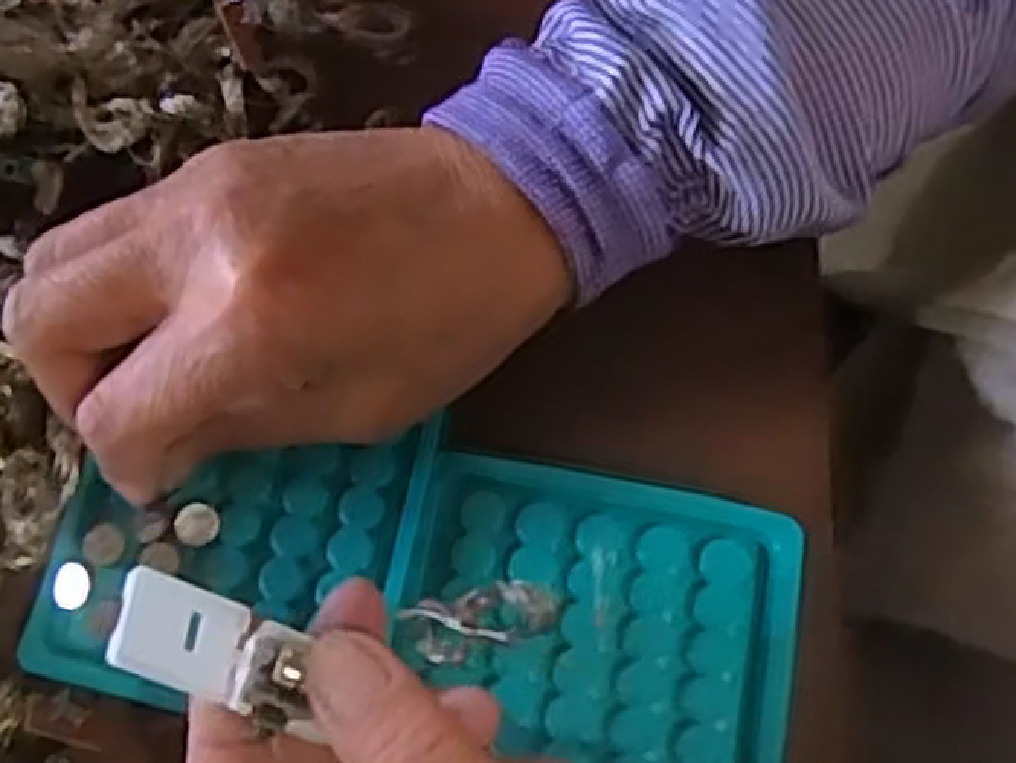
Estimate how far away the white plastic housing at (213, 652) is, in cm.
23.2
